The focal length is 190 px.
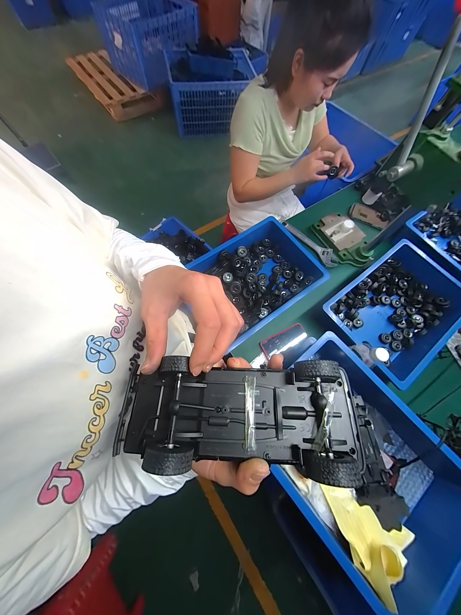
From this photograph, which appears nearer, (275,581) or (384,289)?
(384,289)

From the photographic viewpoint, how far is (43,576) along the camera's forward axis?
17.9 cm

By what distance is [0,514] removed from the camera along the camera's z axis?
5.32 inches

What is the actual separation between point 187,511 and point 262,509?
0.46 meters

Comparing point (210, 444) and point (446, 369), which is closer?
point (210, 444)

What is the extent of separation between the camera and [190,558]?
104.2 centimetres

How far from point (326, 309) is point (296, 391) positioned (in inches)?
19.57

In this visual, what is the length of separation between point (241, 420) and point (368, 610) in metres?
1.28

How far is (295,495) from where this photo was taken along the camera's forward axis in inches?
14.78

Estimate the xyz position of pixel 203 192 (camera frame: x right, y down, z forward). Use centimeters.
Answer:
(-26.8, -114.7, 193.2)

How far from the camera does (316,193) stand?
42.21 inches

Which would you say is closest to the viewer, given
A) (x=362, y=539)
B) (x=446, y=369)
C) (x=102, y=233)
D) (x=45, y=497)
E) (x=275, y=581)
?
(x=45, y=497)

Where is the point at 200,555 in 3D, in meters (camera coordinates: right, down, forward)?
(-0.162, 1.341, 1.053)

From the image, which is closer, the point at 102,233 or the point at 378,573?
the point at 102,233

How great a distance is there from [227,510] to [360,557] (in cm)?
103.7

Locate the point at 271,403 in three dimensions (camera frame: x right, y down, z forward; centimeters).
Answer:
(3.7, 8.7, 17.6)

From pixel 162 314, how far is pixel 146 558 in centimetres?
153.0

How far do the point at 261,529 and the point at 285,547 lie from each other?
0.552 feet

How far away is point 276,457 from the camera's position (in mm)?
160

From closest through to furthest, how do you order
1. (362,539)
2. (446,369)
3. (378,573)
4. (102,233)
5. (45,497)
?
(45,497)
(102,233)
(378,573)
(362,539)
(446,369)

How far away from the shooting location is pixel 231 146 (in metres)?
0.75

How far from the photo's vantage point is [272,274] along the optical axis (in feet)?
2.46

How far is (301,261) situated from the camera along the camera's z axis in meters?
0.72
